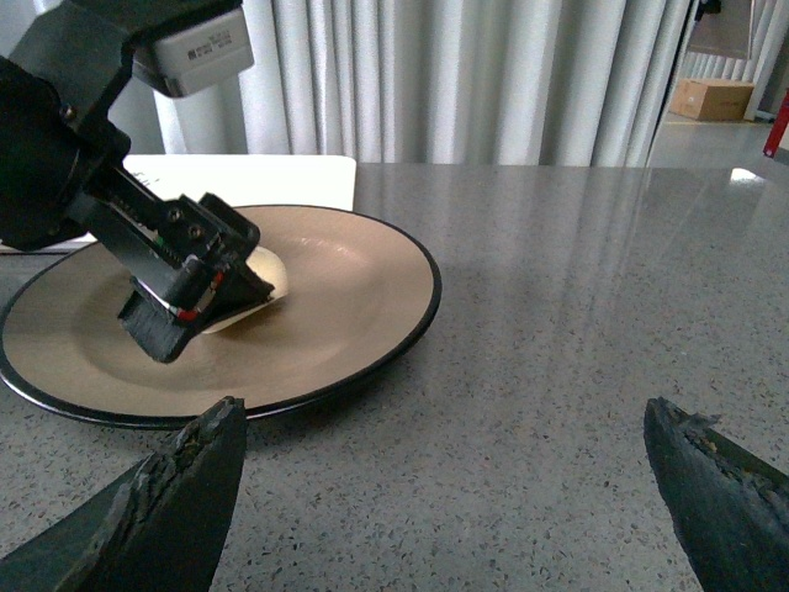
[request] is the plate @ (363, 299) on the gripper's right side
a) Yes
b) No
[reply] b
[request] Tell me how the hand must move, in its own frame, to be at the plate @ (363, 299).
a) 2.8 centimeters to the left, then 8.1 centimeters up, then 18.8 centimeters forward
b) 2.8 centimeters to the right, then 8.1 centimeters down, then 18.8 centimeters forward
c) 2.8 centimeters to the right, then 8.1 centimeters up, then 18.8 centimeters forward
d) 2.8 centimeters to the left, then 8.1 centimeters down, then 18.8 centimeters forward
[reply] d
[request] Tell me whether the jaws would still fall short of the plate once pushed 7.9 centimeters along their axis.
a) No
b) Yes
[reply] b
